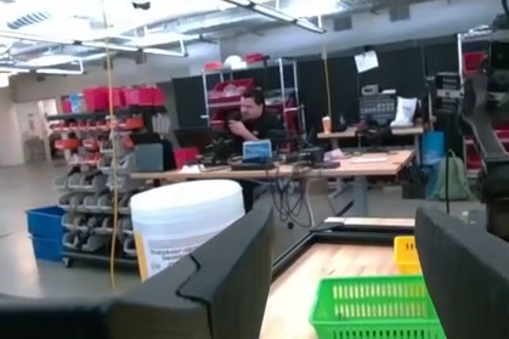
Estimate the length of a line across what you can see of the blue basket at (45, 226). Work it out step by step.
Real size ≈ 45.2 cm
Edge pixels: (45, 207), (45, 259)
Size in the image = 259 − 207 = 52 px
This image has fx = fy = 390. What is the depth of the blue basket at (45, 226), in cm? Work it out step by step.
Depth = focal length × real size / size in the image = 390 × 45.2 / 52 = 339.0 cm
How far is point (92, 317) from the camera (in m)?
0.04
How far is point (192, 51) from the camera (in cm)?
533.7
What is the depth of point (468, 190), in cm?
380.8
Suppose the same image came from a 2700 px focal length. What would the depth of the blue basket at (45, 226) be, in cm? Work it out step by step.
Depth = focal length × real size / size in the image = 2700 × 45.2 / 52 = 2346.9 cm
